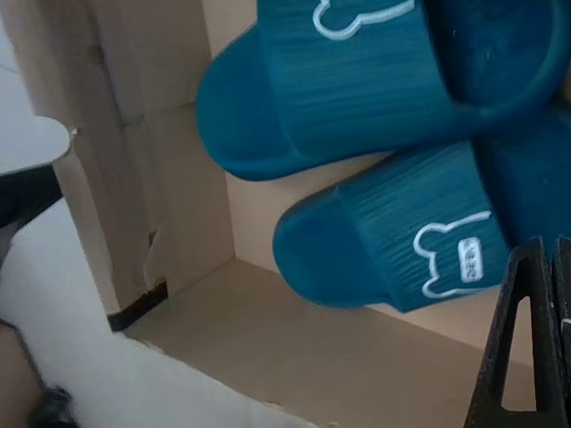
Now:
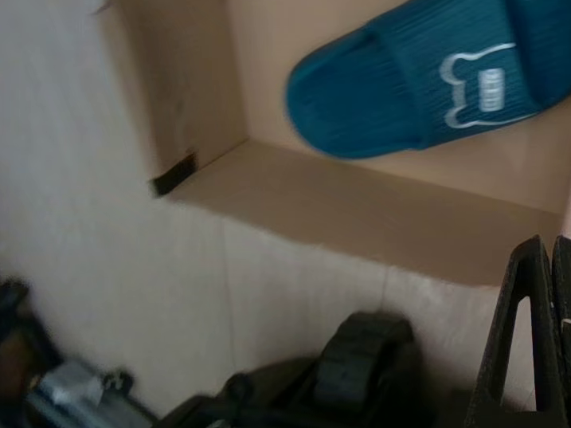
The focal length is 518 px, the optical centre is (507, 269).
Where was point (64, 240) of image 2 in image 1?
[101, 358]
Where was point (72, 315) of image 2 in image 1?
[105, 425]
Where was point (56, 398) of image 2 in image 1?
out of view
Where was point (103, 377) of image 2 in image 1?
out of view
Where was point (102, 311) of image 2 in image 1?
[132, 425]
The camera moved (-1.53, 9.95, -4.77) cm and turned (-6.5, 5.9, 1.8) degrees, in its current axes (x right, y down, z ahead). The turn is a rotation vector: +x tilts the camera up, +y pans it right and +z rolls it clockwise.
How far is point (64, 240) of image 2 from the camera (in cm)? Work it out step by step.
Match in image 1: (101, 358)
Lens distortion: small
With the camera's turn undone = (101, 358) rotated by (6.5, -5.9, -1.8) degrees = (17, 318)
Disparity in y = 318 − 240 = 78 px
Pixels from centre = 318 − 269 = 49 px
Depth = (focal length × move down − pixels from centre × move ahead) ÷ disparity = (518 × 9.95 − 49 × (-4.77)) ÷ 78 = (5154.1 − (-233.73)) ÷ 78 = 5387.83 ÷ 78 = 69.1 cm
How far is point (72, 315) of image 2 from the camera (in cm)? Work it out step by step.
Match in image 1: (105, 425)
Lens distortion: small
With the camera's turn undone = (105, 425) rotated by (6.5, -5.9, -1.8) degrees = (31, 388)
Disparity in y = 388 − 315 = 73 px
Pixels from centre = 388 − 269 = 119 px
Depth = (focal length × move down − pixels from centre × move ahead) ÷ disparity = (518 × 9.95 − 119 × (-4.77)) ÷ 73 = (5154.1 − (-567.63)) ÷ 73 = 5721.73 ÷ 73 = 78.4 cm
